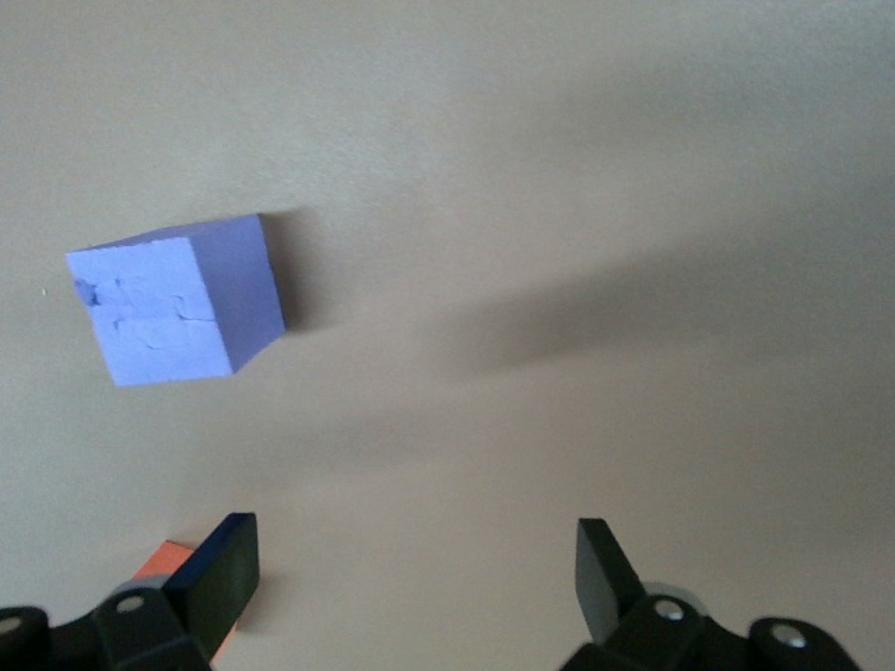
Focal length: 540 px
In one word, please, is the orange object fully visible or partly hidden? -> Hidden
Gripper needs to face the purple block @ (175, 302). What's the shift across and up/down? Roughly is fine. -> Left: 105 mm and up: 73 mm
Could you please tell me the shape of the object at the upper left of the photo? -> Roughly a cube
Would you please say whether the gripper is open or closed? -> It is open
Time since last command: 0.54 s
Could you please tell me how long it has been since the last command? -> It has been 0.54 s since the last command.
Tool tip moves 37 mm along its heading. Still short of the purple block @ (175, 302) afterwards? Return a boolean. -> True
